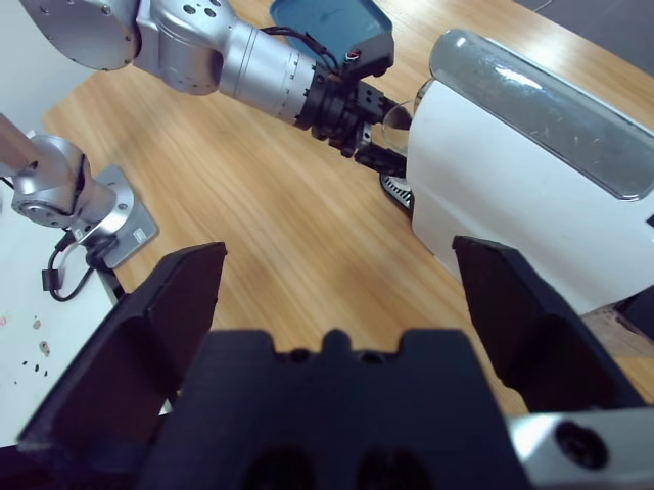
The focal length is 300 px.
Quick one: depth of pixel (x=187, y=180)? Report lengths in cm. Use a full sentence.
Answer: The distance from the camera to pixel (x=187, y=180) is 51.5 centimetres.
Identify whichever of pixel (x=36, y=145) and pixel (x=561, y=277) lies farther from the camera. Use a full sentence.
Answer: Between pixel (x=561, y=277) and pixel (x=36, y=145), the one that lies farther from the camera is pixel (x=36, y=145).
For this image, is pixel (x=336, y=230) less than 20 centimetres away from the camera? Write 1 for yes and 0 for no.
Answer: 0
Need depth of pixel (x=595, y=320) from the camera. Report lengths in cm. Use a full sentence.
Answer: The camera sees pixel (x=595, y=320) at a depth of 22.3 centimetres.
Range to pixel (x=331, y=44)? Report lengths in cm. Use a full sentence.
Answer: Pixel (x=331, y=44) lies at roughly 54.3 centimetres from the camera.
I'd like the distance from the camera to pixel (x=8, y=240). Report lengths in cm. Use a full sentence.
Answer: Judging by eye, pixel (x=8, y=240) is 55.2 centimetres from the camera.
